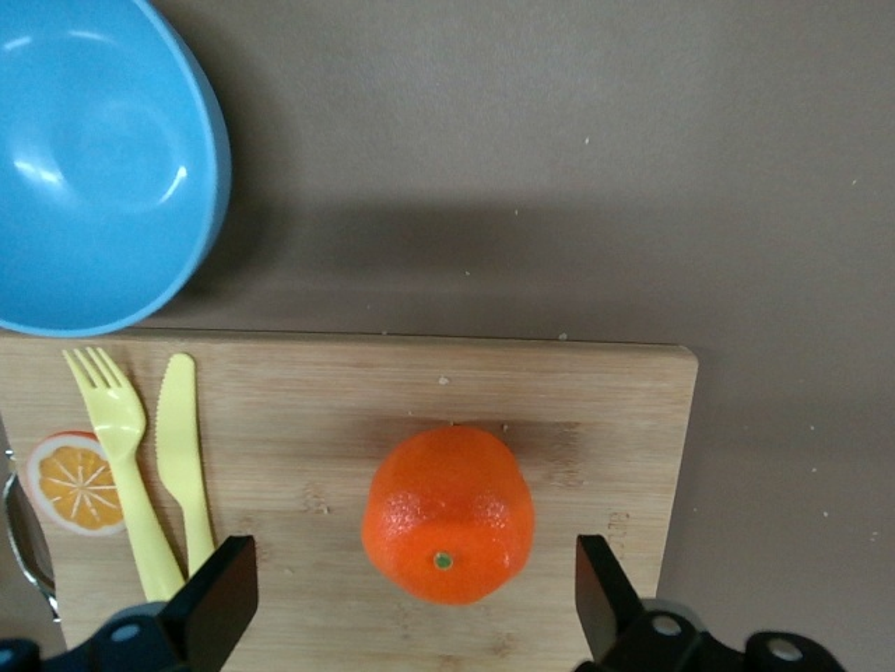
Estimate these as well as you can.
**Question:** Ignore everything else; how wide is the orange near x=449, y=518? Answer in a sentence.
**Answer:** The orange near x=449, y=518 measures 2.7 inches across.

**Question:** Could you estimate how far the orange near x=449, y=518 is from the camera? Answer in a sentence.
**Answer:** The distance between the lens and the orange near x=449, y=518 is 8.0 inches.

